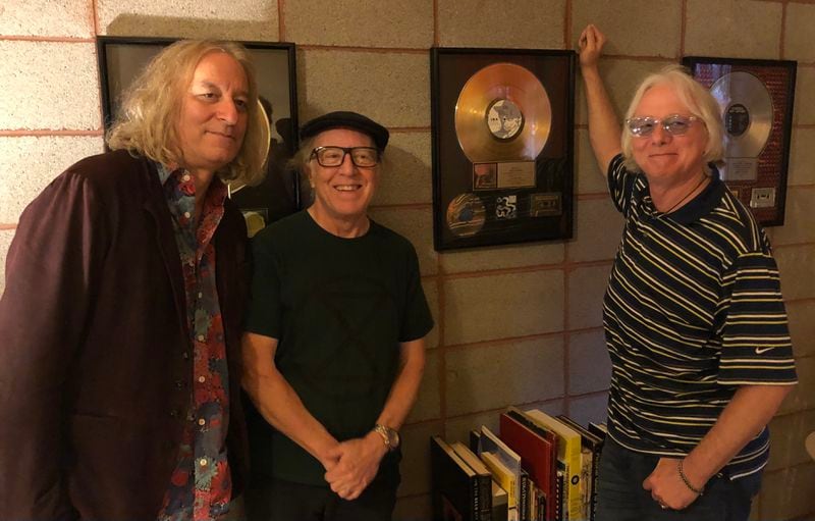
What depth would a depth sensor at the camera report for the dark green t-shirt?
1.91 meters.
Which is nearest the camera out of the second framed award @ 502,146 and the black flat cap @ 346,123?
The black flat cap.
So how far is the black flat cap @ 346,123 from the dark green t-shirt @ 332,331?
0.47 meters.
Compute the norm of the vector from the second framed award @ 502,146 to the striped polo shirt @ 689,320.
0.69 meters.
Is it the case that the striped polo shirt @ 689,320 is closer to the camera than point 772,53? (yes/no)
Yes.
